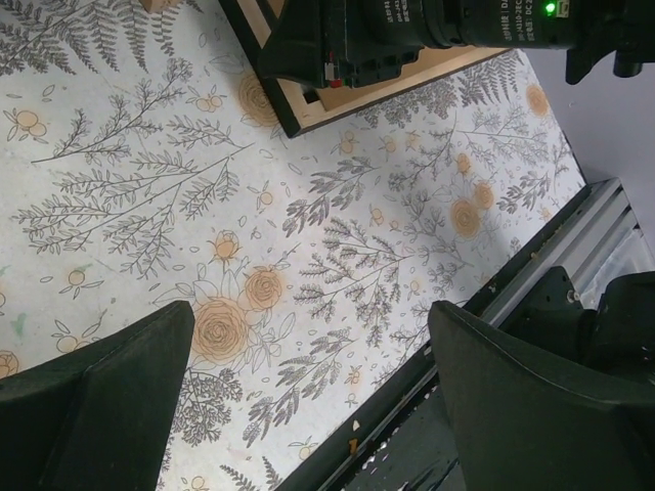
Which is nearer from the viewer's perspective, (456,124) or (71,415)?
(71,415)

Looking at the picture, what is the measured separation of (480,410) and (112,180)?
0.793 ft

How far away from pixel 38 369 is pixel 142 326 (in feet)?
0.095

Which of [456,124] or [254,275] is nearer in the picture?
[254,275]

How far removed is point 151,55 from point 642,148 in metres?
0.592

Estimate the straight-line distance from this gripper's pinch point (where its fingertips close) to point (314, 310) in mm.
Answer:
173

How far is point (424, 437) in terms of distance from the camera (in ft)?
1.144

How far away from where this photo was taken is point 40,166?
24.2 centimetres

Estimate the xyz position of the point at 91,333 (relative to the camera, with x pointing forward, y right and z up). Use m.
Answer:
(0.242, -0.132, -0.050)

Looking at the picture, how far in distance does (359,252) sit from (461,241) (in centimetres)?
12.0

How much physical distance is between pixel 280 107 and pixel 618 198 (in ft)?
1.661

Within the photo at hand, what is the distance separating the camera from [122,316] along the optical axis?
9.90 inches

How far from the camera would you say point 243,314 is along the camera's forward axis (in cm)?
29.0

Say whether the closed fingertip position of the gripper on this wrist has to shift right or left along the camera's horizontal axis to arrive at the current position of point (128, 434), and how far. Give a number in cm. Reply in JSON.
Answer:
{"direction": "left", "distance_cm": 3.9}

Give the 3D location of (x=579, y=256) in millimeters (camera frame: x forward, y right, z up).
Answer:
(517, 295, -13)

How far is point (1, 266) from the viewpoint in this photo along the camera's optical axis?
225 millimetres

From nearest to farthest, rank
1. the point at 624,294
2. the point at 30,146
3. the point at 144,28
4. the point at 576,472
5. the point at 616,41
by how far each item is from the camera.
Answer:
the point at 576,472 < the point at 616,41 < the point at 30,146 < the point at 144,28 < the point at 624,294

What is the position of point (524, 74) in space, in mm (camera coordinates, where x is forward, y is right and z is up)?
(524, 233, 203)

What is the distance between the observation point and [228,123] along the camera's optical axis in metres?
0.309

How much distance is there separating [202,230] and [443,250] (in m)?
0.220

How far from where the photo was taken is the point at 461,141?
441mm

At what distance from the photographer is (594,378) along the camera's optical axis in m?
0.081

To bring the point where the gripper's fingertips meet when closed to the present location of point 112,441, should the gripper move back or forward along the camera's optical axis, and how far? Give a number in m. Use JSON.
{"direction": "back", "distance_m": 0.062}

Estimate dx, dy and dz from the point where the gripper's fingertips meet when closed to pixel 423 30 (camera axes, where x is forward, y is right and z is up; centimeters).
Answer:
(6.8, 5.2, 12.6)

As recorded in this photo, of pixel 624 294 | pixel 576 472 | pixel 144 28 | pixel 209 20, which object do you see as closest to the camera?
pixel 576 472

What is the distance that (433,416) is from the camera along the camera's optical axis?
357 mm

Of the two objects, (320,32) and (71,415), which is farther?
(320,32)
